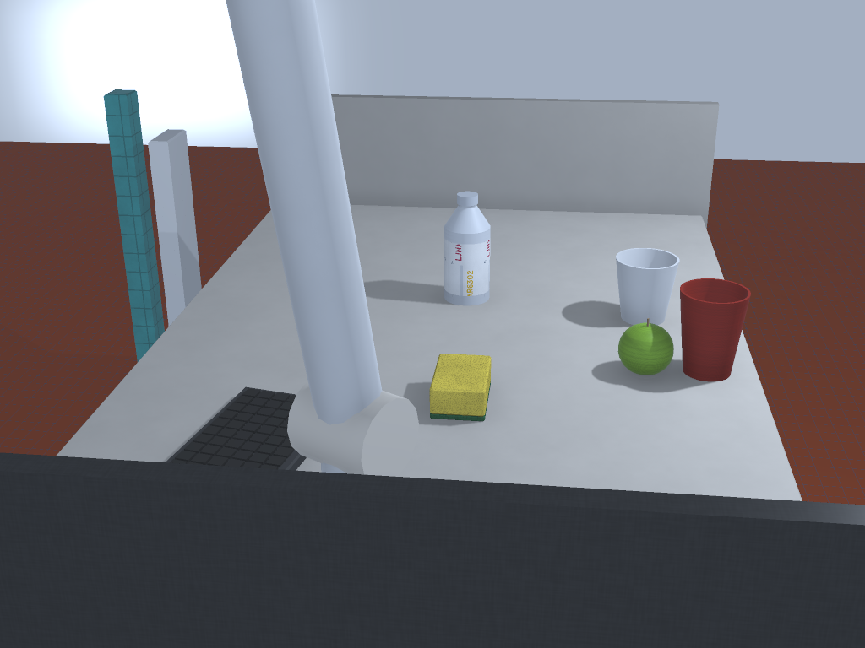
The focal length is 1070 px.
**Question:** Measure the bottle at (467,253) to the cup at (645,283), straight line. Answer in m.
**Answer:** 0.25 meters

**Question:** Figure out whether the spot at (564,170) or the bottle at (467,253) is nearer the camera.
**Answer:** the bottle at (467,253)

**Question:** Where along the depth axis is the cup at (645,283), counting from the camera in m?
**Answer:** 1.43 meters

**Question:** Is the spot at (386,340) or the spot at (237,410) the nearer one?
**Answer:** the spot at (237,410)

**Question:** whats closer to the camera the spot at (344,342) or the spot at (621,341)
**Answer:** the spot at (344,342)

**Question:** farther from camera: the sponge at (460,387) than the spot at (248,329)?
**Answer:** nope

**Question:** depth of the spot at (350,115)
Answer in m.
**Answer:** 1.93 meters

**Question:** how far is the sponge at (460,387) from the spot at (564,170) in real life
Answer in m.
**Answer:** 0.81 meters

